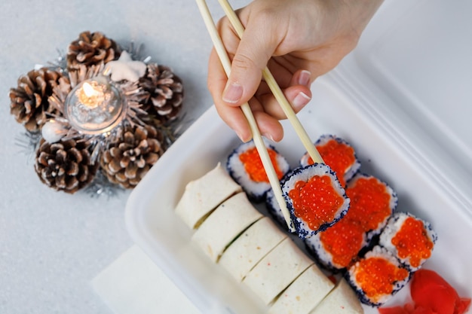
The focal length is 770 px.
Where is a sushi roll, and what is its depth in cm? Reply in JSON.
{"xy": [314, 199], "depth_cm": 46.1}
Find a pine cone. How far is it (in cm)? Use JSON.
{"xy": [132, 154], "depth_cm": 56.8}
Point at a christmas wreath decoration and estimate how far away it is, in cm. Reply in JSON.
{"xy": [98, 114], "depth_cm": 56.8}
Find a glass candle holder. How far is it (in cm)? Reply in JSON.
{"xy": [94, 106], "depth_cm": 56.3}
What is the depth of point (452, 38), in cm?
60.5
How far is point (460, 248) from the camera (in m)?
0.574
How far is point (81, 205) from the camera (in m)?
0.605
